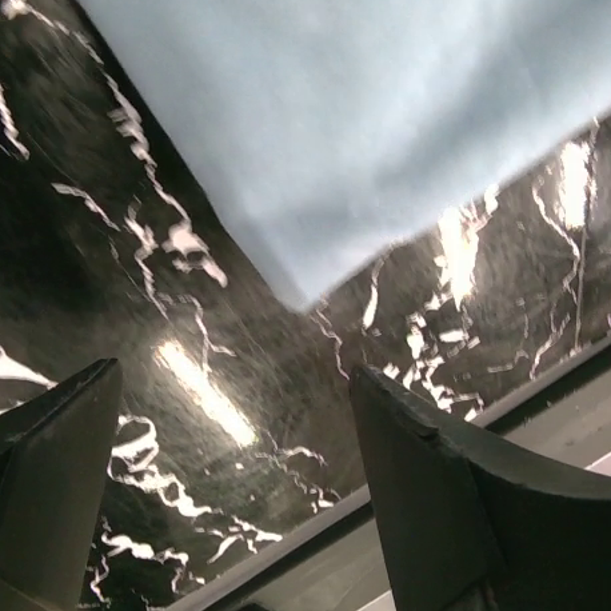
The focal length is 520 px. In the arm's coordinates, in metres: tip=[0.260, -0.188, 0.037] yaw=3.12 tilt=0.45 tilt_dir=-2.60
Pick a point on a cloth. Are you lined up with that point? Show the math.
Cloth: at (336, 112)
Where the gripper would land: (202, 316)
Gap right in the picture: about 0.036 m
Gap up in the picture: about 0.065 m
Picture right, in the arm's axes = (cos(yaw), sin(yaw)) = (cos(3.12), sin(3.12)) = (-1.000, 0.022)
Picture up, in the arm's axes = (-sin(yaw), cos(yaw)) = (-0.022, -1.000)
Move = gap right * picture right + gap up * picture up = 0.036 * (-1.000, 0.022) + 0.065 * (-0.022, -1.000) = (-0.037, -0.064) m
New position = tip + move = (0.260, -0.188) + (-0.037, -0.064) = (0.223, -0.252) m
Length of the move = sqrt((-0.037)^2 + (-0.064)^2) = 0.074 m
Lined up (within 0.02 m)? 0.074 >= 0.02, so no
